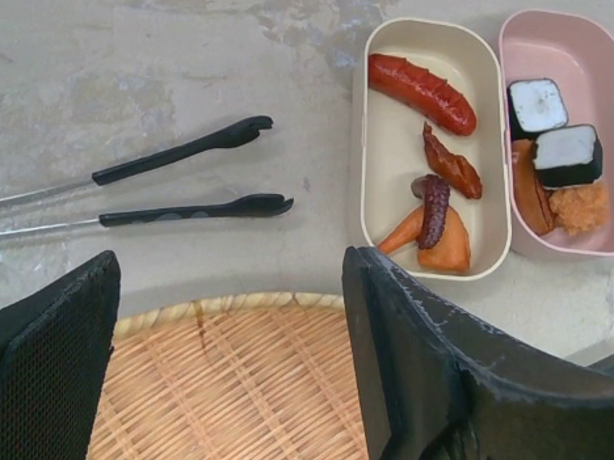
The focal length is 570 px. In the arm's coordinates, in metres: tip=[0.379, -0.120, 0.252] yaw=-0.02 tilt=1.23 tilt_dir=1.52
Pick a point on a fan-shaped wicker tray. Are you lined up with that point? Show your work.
Fan-shaped wicker tray: at (231, 382)
Spot straight below the gripper: (221, 333)
Offset right in the picture: about 0.008 m
Offset up in the picture: about -0.027 m
Picture right, in the arm's axes = (cos(yaw), sin(yaw)) = (cos(-0.02), sin(-0.02)) = (1.000, -0.020)
Picture up, in the arm's axes = (-sin(yaw), cos(yaw)) = (0.020, 1.000)
Move = offset right * picture right + offset up * picture up = 0.008 * (1.000, -0.020) + (-0.027) * (0.020, 1.000) = (0.007, -0.027) m
Goal = tip + move = (0.379, -0.120) + (0.007, -0.027) = (0.386, -0.147) m
Length of the move = sqrt(0.007^2 + (-0.027)^2) = 0.028 m
Lined up (within 0.02 m)? 0.028 >= 0.02, so no
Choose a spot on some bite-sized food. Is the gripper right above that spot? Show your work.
Bite-sized food: at (421, 92)
Spot straight below the gripper: (221, 333)
Offset right in the picture: about 0.139 m
Offset up in the picture: about 0.171 m
Picture right, in the arm's axes = (cos(yaw), sin(yaw)) = (cos(-0.02), sin(-0.02)) = (1.000, -0.020)
Picture up, in the arm's axes = (-sin(yaw), cos(yaw)) = (0.020, 1.000)
Move = offset right * picture right + offset up * picture up = 0.139 * (1.000, -0.020) + 0.171 * (0.020, 1.000) = (0.142, 0.168) m
Goal = tip + move = (0.379, -0.120) + (0.142, 0.168) = (0.521, 0.048) m
Length of the move = sqrt(0.142^2 + 0.168^2) = 0.220 m
Lined up (within 0.02 m)? 0.220 >= 0.02, so no
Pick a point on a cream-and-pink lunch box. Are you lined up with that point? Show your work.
Cream-and-pink lunch box: at (391, 177)
Spot straight below the gripper: (221, 333)
Offset right in the picture: about 0.120 m
Offset up in the picture: about 0.112 m
Picture right, in the arm's axes = (cos(yaw), sin(yaw)) = (cos(-0.02), sin(-0.02)) = (1.000, -0.020)
Picture up, in the arm's axes = (-sin(yaw), cos(yaw)) = (0.020, 1.000)
Move = offset right * picture right + offset up * picture up = 0.120 * (1.000, -0.020) + 0.112 * (0.020, 1.000) = (0.122, 0.110) m
Goal = tip + move = (0.379, -0.120) + (0.122, 0.110) = (0.501, -0.010) m
Length of the move = sqrt(0.122^2 + 0.110^2) = 0.164 m
Lined up (within 0.02 m)? 0.164 >= 0.02, so no
